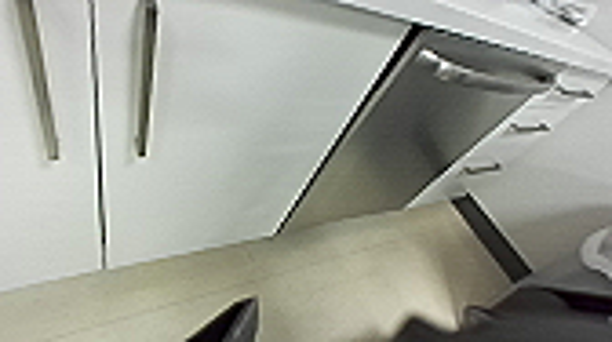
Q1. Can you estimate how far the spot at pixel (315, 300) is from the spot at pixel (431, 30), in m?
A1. They're about 0.873 m apart.

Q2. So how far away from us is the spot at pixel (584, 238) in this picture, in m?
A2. 1.338 m.

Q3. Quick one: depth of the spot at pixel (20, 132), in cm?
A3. I'd say 44.1 cm.

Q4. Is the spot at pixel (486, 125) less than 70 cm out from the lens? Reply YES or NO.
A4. NO.

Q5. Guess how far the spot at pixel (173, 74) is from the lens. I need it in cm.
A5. The depth is 46.1 cm.

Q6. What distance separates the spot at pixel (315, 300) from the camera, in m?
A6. Its depth is about 1.092 m.

